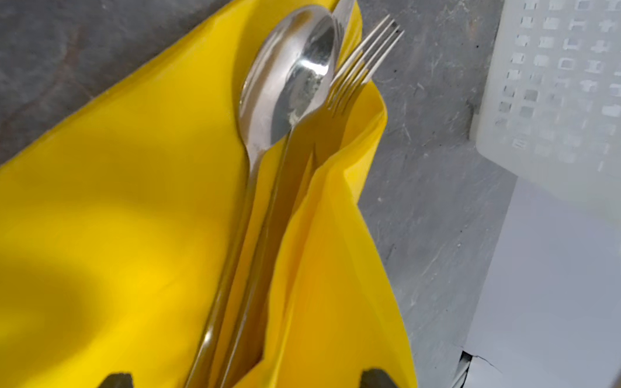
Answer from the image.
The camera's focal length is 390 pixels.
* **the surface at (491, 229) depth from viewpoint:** 51.0 cm
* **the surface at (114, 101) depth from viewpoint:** 8.9 cm
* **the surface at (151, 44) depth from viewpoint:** 9.4 cm
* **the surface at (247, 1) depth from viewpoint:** 11.2 cm
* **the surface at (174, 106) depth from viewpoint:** 10.2 cm
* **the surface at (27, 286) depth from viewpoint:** 8.3 cm
